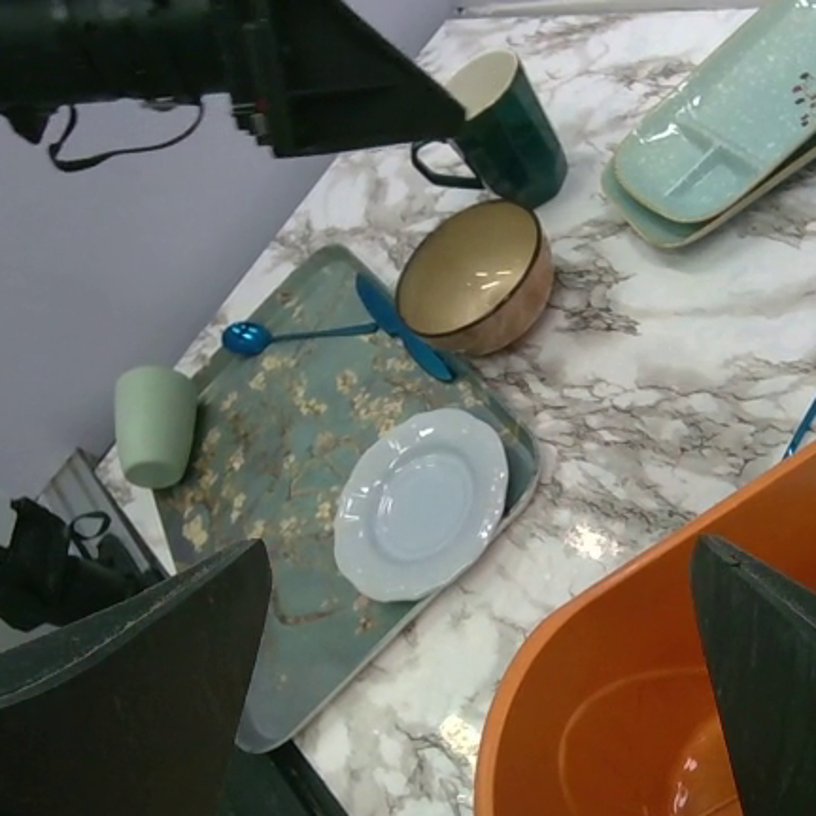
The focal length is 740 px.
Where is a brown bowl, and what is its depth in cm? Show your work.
Position in the image: (475, 284)
Edges: (423, 337), (539, 221)
Apparent size = √((539 − 423)² + (337 − 221)²) = 164 px
Actual size ≈ 12.4 cm
Distance from the camera = focal length × actual size ÷ apparent size = 740 × 12.4 ÷ 164 = 56.0 cm
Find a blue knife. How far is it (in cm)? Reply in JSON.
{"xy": [374, 301], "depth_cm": 70.5}
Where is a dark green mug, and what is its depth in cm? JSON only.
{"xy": [509, 146], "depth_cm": 59.7}
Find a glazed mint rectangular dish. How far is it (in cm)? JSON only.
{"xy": [769, 89], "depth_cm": 54.2}
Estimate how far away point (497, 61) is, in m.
0.59
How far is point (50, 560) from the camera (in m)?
0.62
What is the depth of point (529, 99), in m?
0.59
